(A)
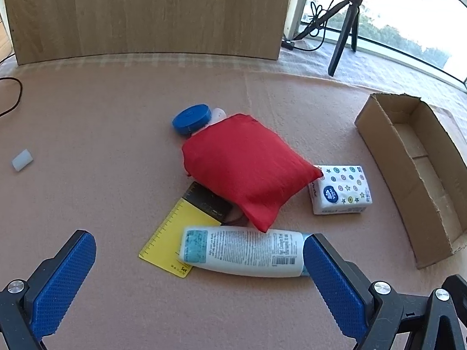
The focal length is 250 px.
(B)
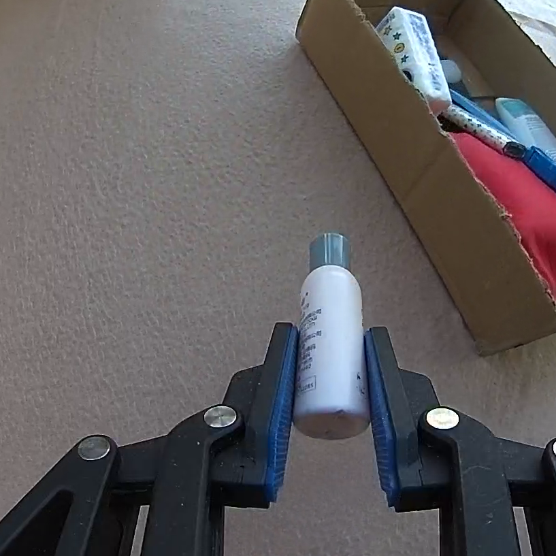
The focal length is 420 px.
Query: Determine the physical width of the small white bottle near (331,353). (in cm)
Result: 1.8 cm.
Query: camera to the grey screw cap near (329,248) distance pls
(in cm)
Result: 14.2 cm.
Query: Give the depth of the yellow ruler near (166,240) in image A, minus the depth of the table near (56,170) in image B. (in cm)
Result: 5.5 cm.
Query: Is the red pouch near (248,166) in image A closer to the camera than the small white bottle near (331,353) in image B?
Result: No.
